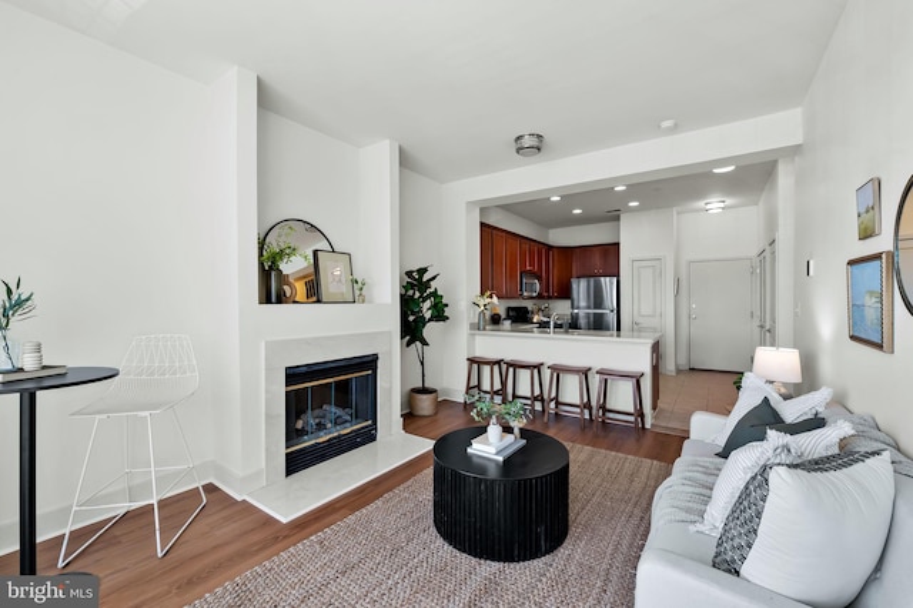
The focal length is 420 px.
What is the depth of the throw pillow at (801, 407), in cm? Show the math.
Edges: (777, 410), (833, 393)
Physical size ≈ 28.0 cm
Size in pixels = √((833 − 777)² + (410 − 393)²) = 59 px
Depth = focal length × physical size / size in pixels = 420 × 28.0 / 59 = 199.3 cm
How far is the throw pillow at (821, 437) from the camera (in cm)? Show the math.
Edges: (791, 452), (855, 430)
Physical size ≈ 23.9 cm
Size in pixels = √((855 − 791)² + (452 − 430)²) = 68 px
Depth = focal length × physical size / size in pixels = 420 × 23.9 / 68 = 147.6 cm
